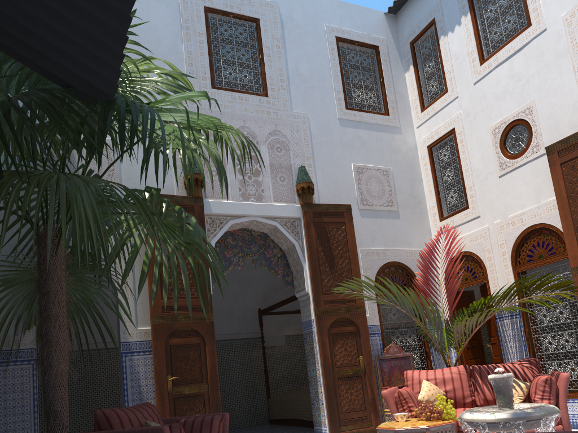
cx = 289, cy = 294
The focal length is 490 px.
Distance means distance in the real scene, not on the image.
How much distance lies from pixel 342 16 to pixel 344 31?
0.71ft

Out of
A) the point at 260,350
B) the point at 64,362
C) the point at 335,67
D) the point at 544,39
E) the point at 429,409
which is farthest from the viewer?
the point at 260,350

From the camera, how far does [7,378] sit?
3.85 meters

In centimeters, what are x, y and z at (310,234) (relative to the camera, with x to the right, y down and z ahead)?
(22, -63, 519)

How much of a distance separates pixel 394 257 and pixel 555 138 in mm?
1966

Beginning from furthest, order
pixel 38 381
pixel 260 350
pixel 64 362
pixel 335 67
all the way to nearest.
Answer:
pixel 260 350 > pixel 38 381 > pixel 335 67 > pixel 64 362

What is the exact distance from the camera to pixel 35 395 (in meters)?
3.91

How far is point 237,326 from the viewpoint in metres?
7.67

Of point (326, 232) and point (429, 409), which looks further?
point (326, 232)

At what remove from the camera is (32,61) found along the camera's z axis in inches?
90.6

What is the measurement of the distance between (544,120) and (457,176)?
13.6 feet

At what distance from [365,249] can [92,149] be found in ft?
12.0

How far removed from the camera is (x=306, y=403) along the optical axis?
20.4 ft

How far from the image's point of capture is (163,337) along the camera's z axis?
4.30 m

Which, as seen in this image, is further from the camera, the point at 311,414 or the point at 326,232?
the point at 311,414

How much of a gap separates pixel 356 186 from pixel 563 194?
7.00 feet

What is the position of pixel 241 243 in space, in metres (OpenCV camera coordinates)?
(-0.50, -0.54, 5.21)

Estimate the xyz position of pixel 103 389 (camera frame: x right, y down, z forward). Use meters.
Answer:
(-2.51, 1.28, 6.68)

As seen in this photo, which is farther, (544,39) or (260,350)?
(260,350)

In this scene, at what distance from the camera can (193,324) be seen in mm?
4465

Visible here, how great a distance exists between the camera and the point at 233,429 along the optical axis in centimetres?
709

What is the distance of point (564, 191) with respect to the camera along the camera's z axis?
14.3ft

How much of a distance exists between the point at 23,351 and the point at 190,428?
5.43 feet
